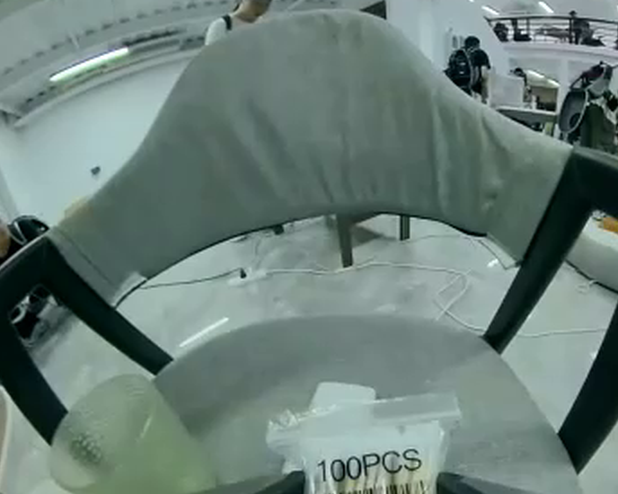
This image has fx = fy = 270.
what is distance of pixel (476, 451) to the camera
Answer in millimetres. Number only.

128

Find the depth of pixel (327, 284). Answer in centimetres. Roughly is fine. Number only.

123

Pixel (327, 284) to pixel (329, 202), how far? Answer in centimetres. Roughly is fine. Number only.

89

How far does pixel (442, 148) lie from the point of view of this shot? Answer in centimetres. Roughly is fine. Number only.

28

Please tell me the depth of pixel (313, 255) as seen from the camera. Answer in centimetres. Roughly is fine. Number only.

153

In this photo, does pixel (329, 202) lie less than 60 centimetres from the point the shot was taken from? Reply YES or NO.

YES

